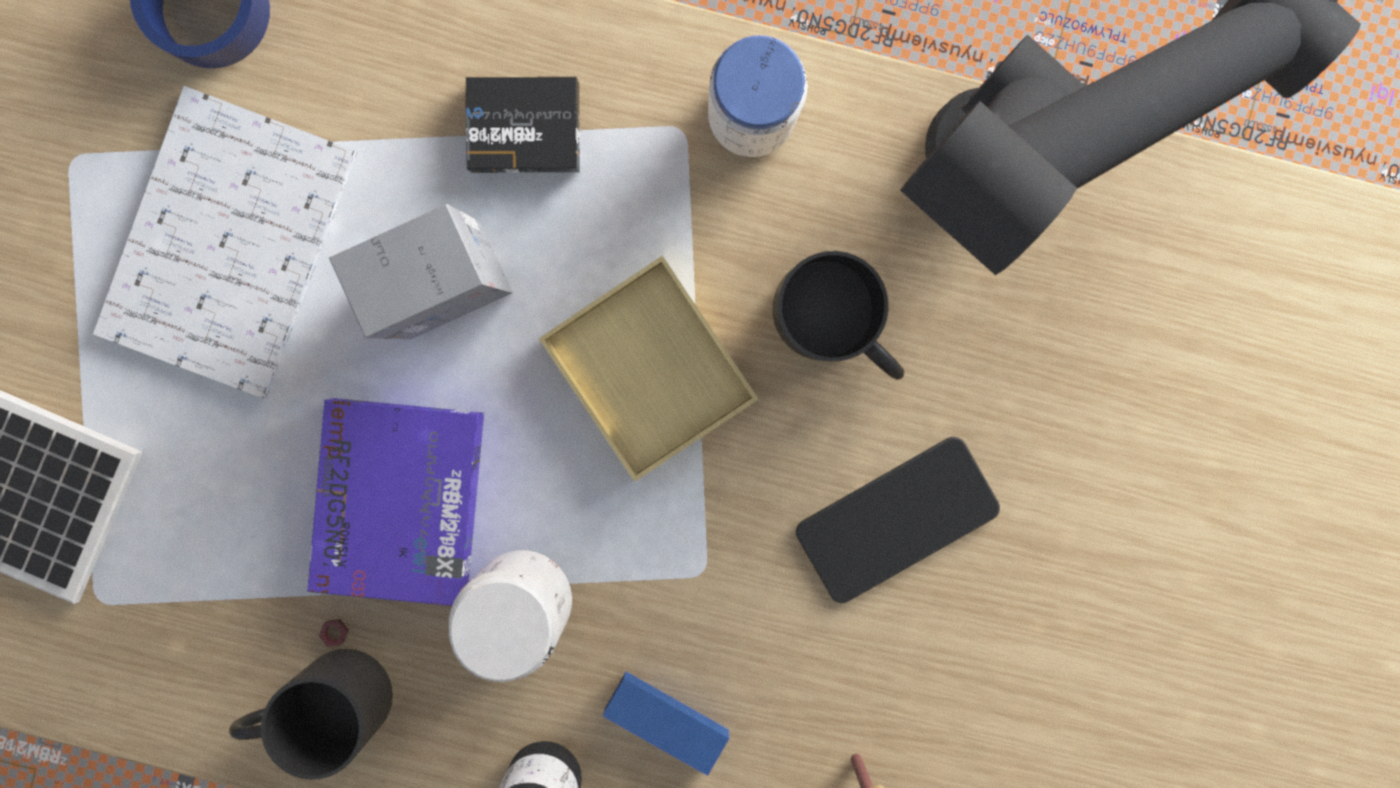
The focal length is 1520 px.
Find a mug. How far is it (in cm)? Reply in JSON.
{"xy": [834, 310], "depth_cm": 119.7}
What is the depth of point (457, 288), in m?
1.035
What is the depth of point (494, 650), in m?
1.072
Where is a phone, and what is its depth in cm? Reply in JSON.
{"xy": [897, 519], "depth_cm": 119.8}
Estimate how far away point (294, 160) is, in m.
1.187
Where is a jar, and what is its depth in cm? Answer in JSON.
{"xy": [510, 616], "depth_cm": 107.1}
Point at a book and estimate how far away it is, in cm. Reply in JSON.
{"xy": [225, 242], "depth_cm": 118.9}
